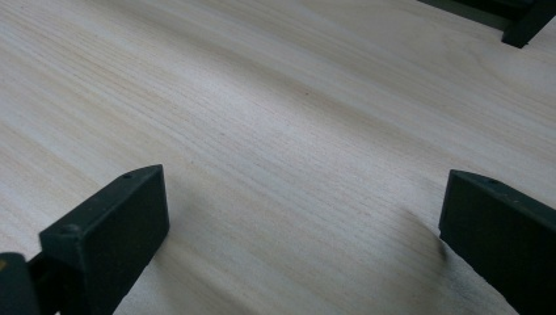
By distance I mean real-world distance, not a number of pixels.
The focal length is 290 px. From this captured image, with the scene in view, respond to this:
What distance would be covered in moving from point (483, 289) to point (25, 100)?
22.5cm

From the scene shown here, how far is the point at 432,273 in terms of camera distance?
0.12 metres

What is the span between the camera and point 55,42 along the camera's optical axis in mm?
174

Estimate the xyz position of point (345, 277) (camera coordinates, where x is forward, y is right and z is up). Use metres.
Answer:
(0.115, 0.028, -0.049)

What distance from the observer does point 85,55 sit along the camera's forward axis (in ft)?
0.56

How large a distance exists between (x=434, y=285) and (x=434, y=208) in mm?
34

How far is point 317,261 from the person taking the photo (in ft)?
0.39

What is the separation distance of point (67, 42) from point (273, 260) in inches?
7.08

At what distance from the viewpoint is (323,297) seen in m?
0.11

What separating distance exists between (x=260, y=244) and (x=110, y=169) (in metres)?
0.08

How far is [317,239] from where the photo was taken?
0.12 m

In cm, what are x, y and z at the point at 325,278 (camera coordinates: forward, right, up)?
(11.5, 1.9, -4.9)

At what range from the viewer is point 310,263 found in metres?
0.12

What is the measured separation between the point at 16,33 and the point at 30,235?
5.19 inches

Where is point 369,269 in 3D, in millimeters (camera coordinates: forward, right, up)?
(117, 38, -46)

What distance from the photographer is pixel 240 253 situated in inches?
4.66

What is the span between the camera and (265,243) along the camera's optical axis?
12.1cm
